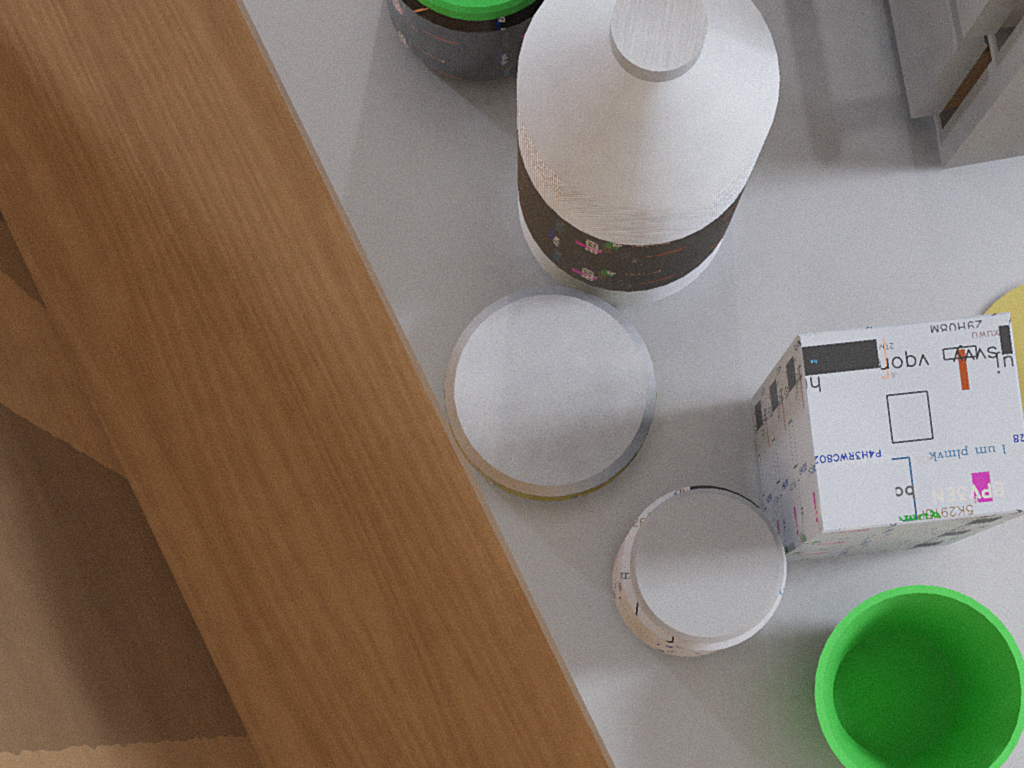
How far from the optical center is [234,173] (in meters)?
2.00

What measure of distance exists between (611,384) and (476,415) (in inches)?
2.18

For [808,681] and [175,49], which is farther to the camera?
[175,49]

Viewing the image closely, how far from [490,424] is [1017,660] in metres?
0.23

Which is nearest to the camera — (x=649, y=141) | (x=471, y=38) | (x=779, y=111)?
(x=649, y=141)

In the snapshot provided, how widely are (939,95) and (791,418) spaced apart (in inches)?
7.10

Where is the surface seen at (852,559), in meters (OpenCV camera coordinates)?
(0.139, 0.072, 1.192)

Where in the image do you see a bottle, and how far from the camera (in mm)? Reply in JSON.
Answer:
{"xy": [638, 137], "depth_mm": 943}

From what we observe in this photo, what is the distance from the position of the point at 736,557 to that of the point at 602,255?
123mm

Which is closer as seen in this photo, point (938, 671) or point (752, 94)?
point (752, 94)

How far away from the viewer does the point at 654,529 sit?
1060mm

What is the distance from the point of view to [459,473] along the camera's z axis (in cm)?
198.1

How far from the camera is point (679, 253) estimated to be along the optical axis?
1088 millimetres

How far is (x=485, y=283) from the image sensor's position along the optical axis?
1.21 meters

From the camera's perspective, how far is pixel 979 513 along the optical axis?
3.249 ft

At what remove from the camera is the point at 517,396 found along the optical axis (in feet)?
3.82

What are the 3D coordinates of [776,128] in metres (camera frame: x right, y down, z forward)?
(0.110, -0.106, 1.212)

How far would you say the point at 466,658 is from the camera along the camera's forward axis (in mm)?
1967

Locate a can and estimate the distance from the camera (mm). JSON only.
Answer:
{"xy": [550, 393], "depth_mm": 1165}
